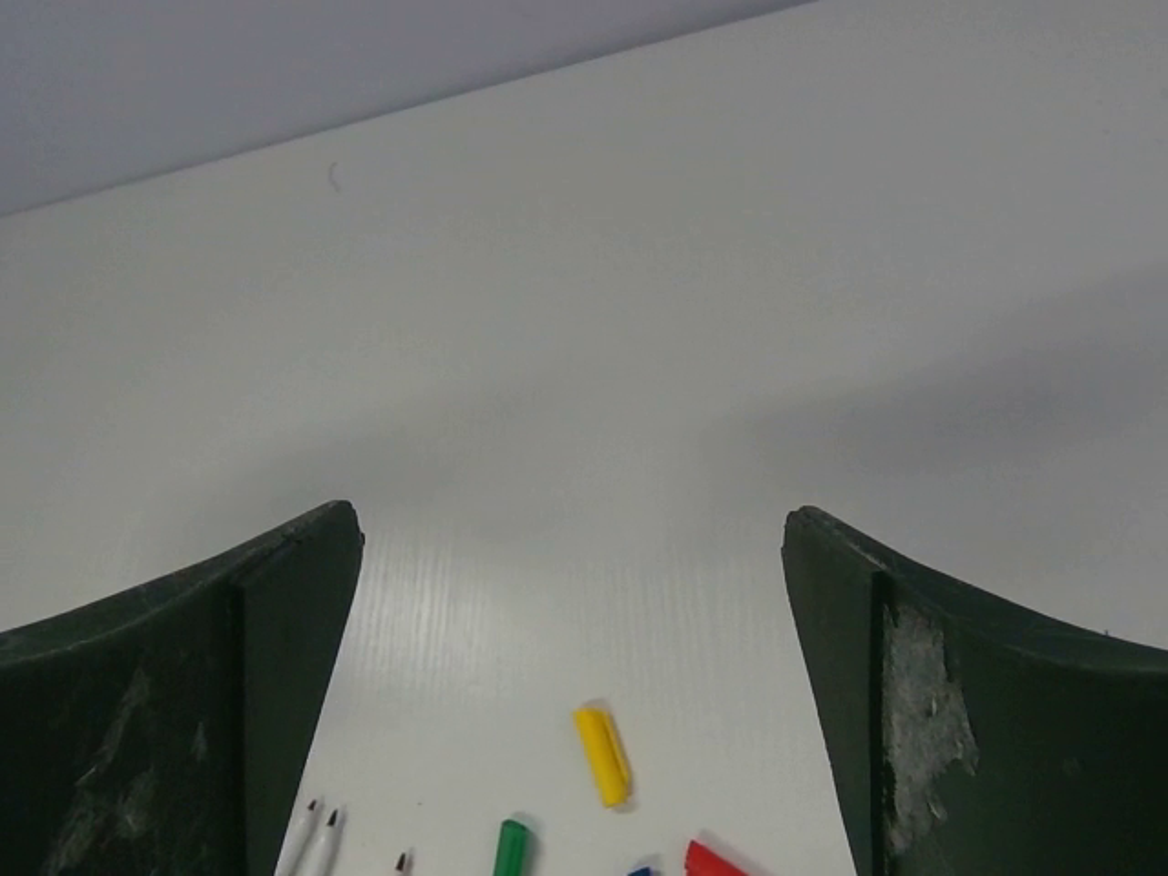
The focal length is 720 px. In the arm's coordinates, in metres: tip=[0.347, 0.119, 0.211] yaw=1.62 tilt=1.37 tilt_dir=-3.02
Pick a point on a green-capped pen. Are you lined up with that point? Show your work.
Green-capped pen: pixel (513, 834)
Where the gripper would land if it went straight down: (720, 668)
Offset right in the image ~ -0.092 m
Offset up in the image ~ -0.068 m
Image right, in the arm's axes = (cos(yaw), sin(yaw)) = (cos(1.62), sin(1.62)) = (-0.049, 0.999)
Image up, in the arm's axes = (-sin(yaw), cos(yaw)) = (-0.999, -0.049)
Move = offset right * image right + offset up * image up = -0.092 * (-0.049, 0.999) + (-0.068) * (-0.999, -0.049) = (0.072, -0.089) m
Target = tip + move = (0.347, 0.119) + (0.072, -0.089) = (0.419, 0.030) m
Length of the move = sqrt(0.072**2 + (-0.089)**2) = 0.114 m
Lined up (within 0.02 m)? 0.114 >= 0.02, so no
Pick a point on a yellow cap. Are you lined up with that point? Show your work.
Yellow cap: pixel (594, 721)
Where the gripper would land if it went straight down: (720, 668)
Offset right in the image ~ -0.057 m
Offset up in the image ~ -0.022 m
Image right, in the arm's axes = (cos(yaw), sin(yaw)) = (cos(1.62), sin(1.62)) = (-0.049, 0.999)
Image up, in the arm's axes = (-sin(yaw), cos(yaw)) = (-0.999, -0.049)
Move = offset right * image right + offset up * image up = -0.057 * (-0.049, 0.999) + (-0.022) * (-0.999, -0.049) = (0.025, -0.056) m
Target = tip + move = (0.347, 0.119) + (0.025, -0.056) = (0.372, 0.063) m
Length of the move = sqrt(0.025**2 + (-0.056)**2) = 0.061 m
Lined up (within 0.02 m)? 0.061 >= 0.02, so no
